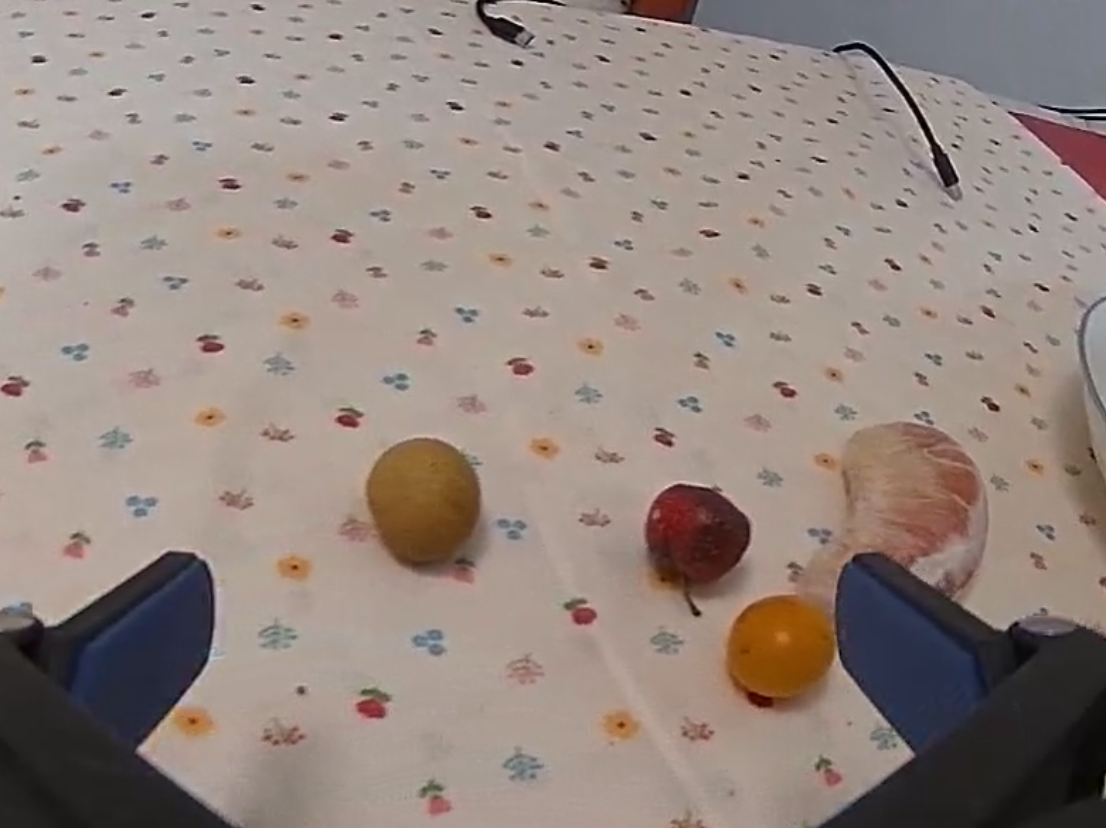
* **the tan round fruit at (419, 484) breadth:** 2.5 cm
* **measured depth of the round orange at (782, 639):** 22.2 cm
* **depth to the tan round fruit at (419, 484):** 23.0 cm
